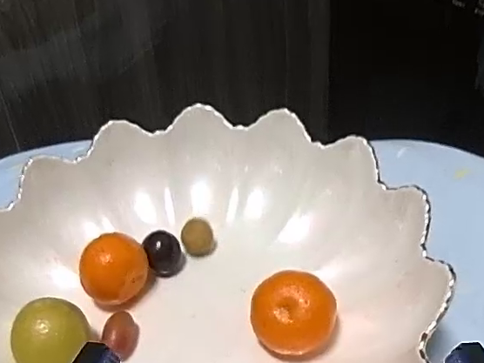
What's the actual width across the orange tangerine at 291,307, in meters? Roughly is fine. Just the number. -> 0.05
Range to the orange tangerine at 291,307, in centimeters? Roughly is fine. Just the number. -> 28
